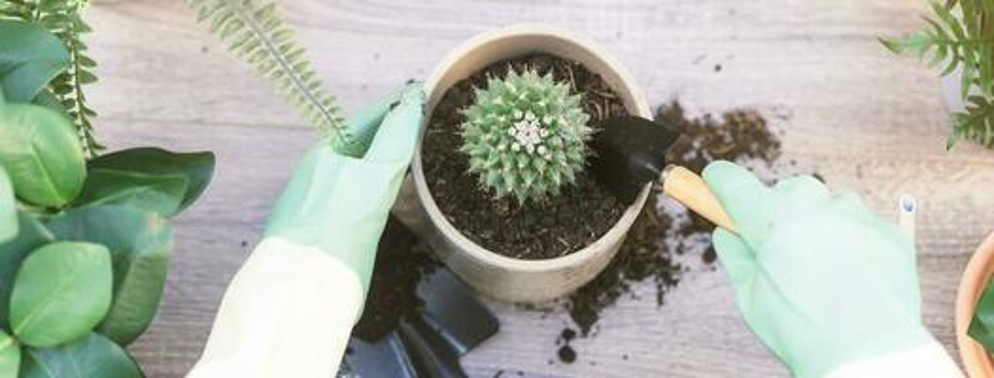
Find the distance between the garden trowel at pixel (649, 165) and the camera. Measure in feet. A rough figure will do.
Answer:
Looks like 4 ft.
